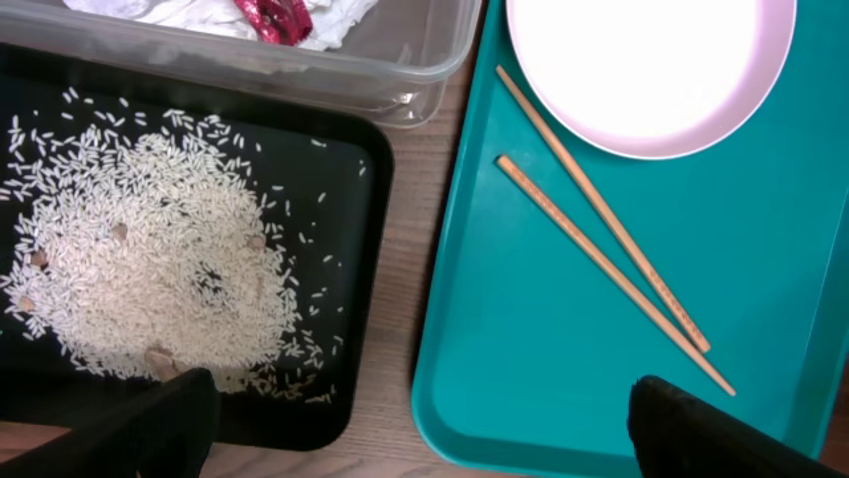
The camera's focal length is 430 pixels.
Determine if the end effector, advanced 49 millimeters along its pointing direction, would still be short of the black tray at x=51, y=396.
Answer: Yes
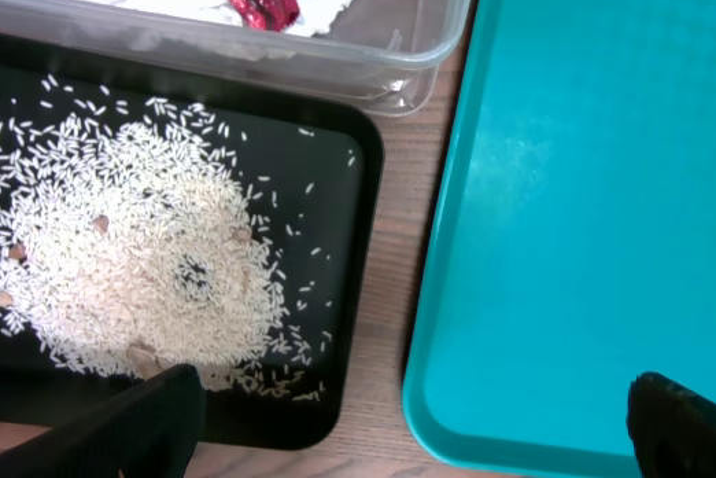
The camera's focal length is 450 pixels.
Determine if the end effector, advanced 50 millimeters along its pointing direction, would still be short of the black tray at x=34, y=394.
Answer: Yes
